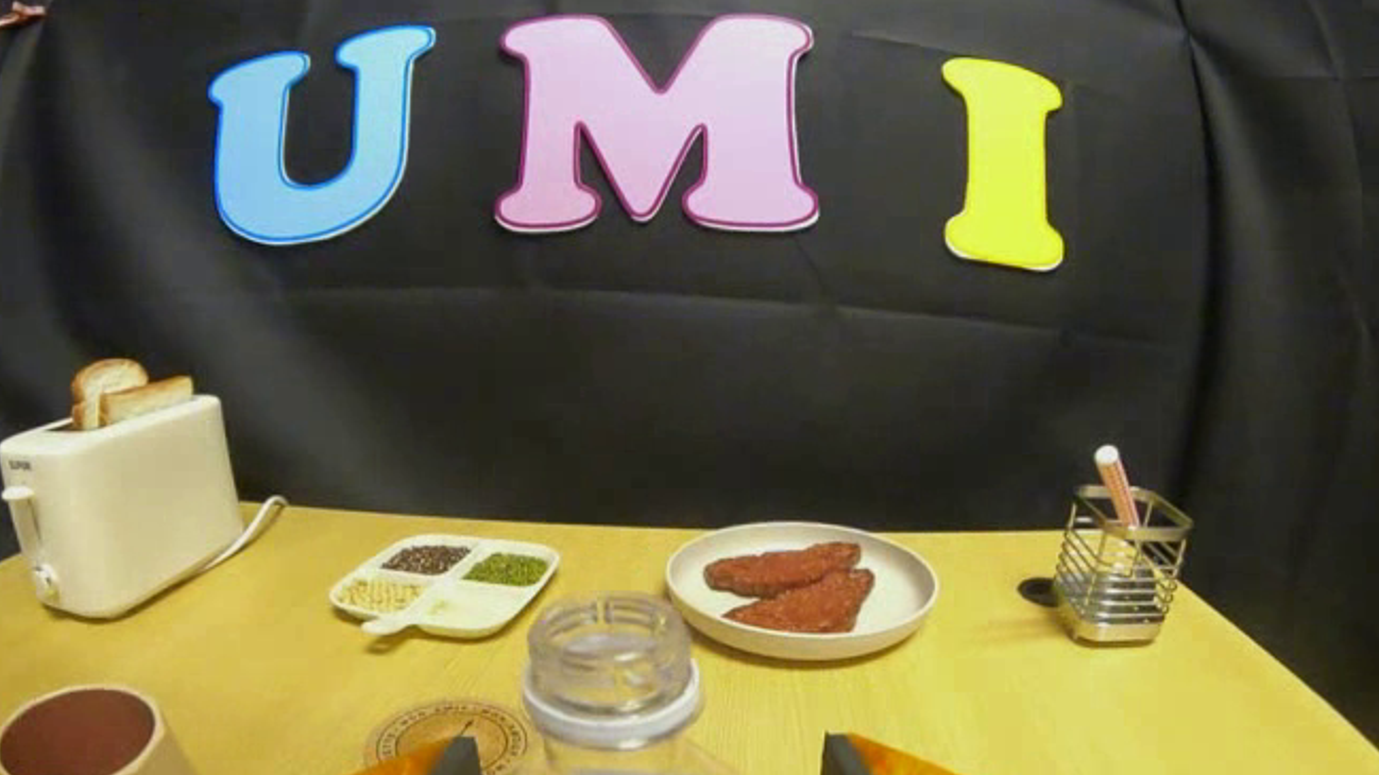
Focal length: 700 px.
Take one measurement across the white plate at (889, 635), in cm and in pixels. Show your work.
Real size ≈ 18.7 cm
Edge pixels: (668, 591), (935, 591)
Size in pixels = 935 − 668 = 267 px
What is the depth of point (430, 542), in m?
0.585
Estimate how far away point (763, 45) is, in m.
0.631
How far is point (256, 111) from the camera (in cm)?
65.1
